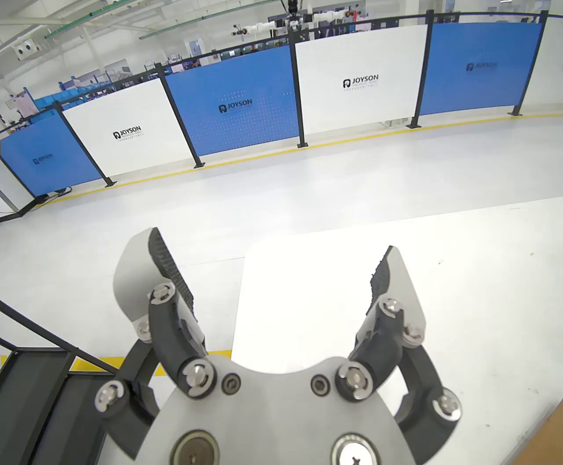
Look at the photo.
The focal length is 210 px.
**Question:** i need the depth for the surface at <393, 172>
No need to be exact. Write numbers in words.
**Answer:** Six feet

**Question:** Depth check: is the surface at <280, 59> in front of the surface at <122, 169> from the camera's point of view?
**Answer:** Yes

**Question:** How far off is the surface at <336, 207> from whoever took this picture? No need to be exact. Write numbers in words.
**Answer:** Five feet

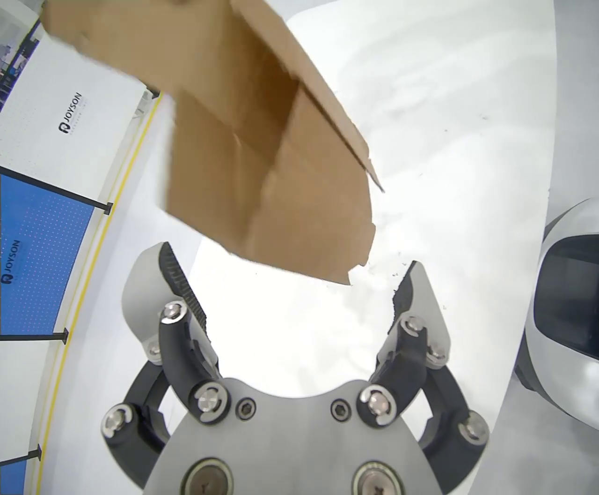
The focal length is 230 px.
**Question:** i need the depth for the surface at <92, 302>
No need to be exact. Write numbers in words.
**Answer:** Six feet

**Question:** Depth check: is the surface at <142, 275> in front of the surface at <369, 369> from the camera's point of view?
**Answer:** Yes

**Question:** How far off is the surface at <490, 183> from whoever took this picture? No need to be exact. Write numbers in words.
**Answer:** One foot

